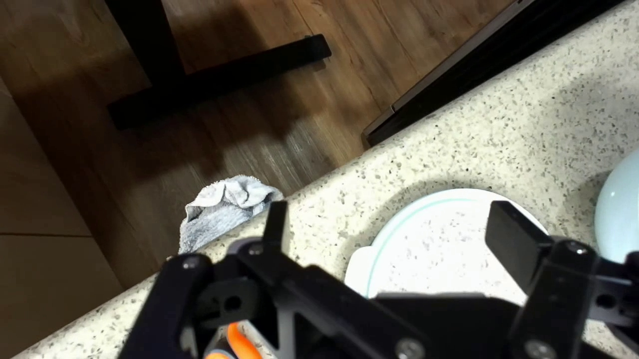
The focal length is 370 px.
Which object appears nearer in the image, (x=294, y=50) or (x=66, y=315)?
(x=66, y=315)

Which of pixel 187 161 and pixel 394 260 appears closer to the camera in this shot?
pixel 394 260

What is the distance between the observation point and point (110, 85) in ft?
3.484

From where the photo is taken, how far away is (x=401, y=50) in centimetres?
131.7

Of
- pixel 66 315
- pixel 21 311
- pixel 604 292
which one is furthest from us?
pixel 66 315

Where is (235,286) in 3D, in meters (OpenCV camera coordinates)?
(-0.026, 0.032, 0.111)

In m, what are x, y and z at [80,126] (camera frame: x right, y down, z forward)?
(-0.677, -0.150, 1.028)

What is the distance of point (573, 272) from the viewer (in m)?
0.097

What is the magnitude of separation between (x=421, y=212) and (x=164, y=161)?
3.136 ft

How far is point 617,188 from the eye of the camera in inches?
11.83

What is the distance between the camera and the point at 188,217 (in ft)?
1.289

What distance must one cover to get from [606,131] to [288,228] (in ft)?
1.228

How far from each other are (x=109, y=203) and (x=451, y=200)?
101.0 cm

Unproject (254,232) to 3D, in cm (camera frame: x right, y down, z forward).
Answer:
(-5.0, 3.9, 27.2)

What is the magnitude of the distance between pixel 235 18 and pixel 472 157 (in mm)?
1076

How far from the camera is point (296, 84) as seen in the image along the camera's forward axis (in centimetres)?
120.3

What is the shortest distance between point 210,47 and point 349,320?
121.2cm

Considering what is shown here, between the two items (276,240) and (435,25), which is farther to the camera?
(435,25)

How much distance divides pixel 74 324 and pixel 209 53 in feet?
3.439

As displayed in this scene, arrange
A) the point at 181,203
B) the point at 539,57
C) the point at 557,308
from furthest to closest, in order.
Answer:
1. the point at 181,203
2. the point at 539,57
3. the point at 557,308

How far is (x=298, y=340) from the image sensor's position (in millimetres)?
100

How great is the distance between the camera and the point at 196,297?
0.094 meters

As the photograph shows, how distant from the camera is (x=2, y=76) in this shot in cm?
99.7
